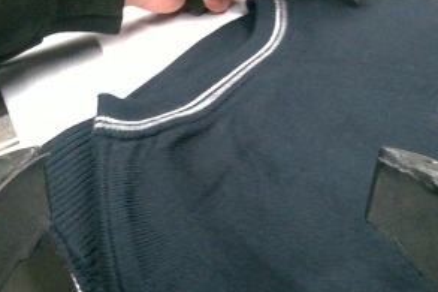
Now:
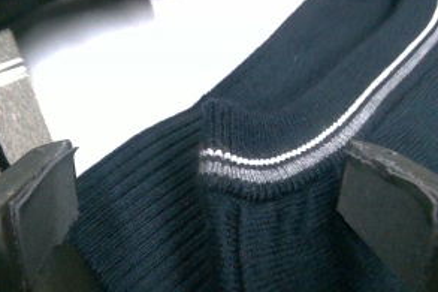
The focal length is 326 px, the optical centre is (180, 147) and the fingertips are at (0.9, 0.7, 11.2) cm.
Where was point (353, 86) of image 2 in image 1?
[201, 86]
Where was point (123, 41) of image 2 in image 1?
[79, 73]
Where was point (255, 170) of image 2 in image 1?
[124, 126]
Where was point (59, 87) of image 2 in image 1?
[30, 108]
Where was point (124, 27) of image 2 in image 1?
[82, 65]
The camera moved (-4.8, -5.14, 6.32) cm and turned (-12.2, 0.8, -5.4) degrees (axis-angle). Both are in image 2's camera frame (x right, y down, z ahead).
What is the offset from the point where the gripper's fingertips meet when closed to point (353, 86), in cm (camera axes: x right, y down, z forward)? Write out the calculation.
Match in image 1: (201, 86)
Lens distortion: small
With the camera's turn undone = (201, 86) rotated by (12.2, -0.8, 5.4) degrees = (207, 12)
Disparity in x = 207 - 353 = -146 px
Pixels from centre = 207 - 180 = 27 px
Depth = (focal length · move right - pixels from centre · move ahead) / disparity = (326 · (-4.8) - 27 · 6.32) / (-146) = (-1564.8 - 170.64) / (-146) = -1735.44 / (-146) = 11.9 cm
Right of the camera = (x - centre x) · depth / focal length = (353 - 180) · 11.9 / 326 = 6.3 cm
Down from the camera = (y - centre y) · depth / focal length = (86 - 147) · 11.9 / 326 = -2.2 cm
Offset = (right, down, depth) - fingertips = (6.3, -2.2, 11.9) - (0.9, 0.7, 11.2) = (5.4, -2.9, 0.7) cm
Is that point where the fingertips would close? no
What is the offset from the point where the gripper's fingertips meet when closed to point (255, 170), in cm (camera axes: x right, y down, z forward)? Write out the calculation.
Match in image 1: (124, 126)
Lens distortion: small
With the camera's turn undone = (124, 126) rotated by (12.2, -0.8, 5.4) degrees = (123, 48)
Disparity in x = 123 - 255 = -132 px
Pixels from centre = 123 - 180 = -57 px
Depth = (focal length · move right - pixels from centre · move ahead) / disparity = (326 · (-4.8) - (-57) · 6.32) / (-132) = (-1564.8 - (-360.24)) / (-132) = -1204.56 / (-132) = 9.1 cm
Right of the camera = (x - centre x) · depth / focal length = (255 - 180) · 9.1 / 326 = 2.1 cm
Down from the camera = (y - centre y) · depth / focal length = (170 - 147) · 9.1 / 326 = 0.6 cm
Offset = (right, down, depth) - fingertips = (2.1, 0.6, 9.1) - (0.9, 0.7, 11.2) = (1.2, -0.1, -2.1) cm
Is that point where the fingertips would close? yes
